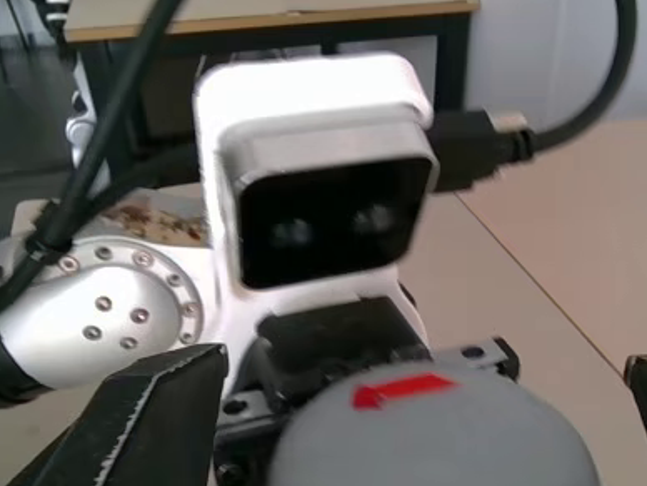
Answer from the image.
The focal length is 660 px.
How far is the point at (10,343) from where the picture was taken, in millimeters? 223 mm
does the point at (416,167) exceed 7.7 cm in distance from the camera yes
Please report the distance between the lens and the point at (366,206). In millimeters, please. 134 mm
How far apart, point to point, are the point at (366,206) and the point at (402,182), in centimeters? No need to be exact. 1 cm
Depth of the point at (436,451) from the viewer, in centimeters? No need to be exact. 9 cm
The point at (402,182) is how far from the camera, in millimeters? 132 mm
